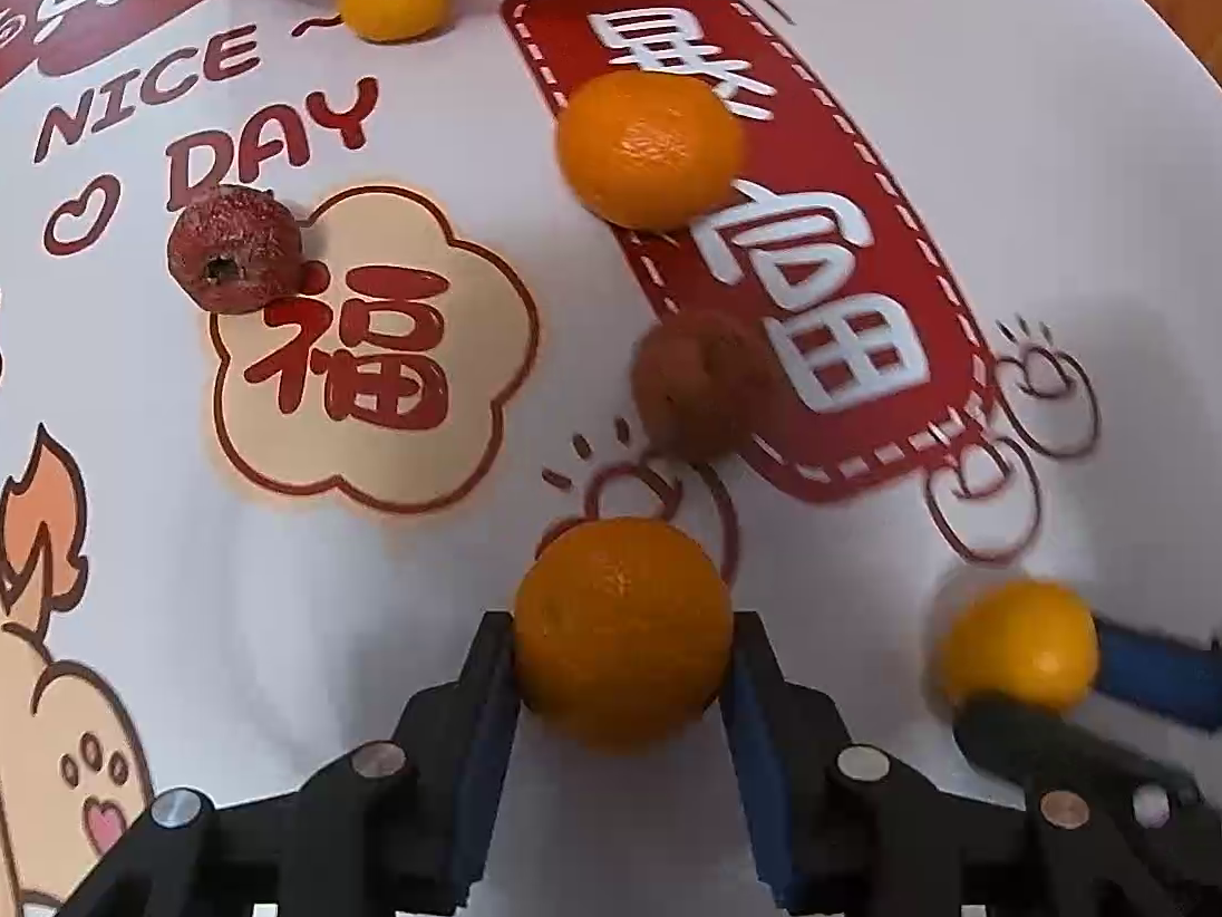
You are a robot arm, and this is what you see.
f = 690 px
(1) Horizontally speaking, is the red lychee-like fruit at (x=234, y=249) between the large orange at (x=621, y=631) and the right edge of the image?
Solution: no
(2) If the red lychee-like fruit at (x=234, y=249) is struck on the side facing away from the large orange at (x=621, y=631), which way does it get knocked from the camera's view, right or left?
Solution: right
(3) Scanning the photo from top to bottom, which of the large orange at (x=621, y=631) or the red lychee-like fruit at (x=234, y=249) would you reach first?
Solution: the red lychee-like fruit
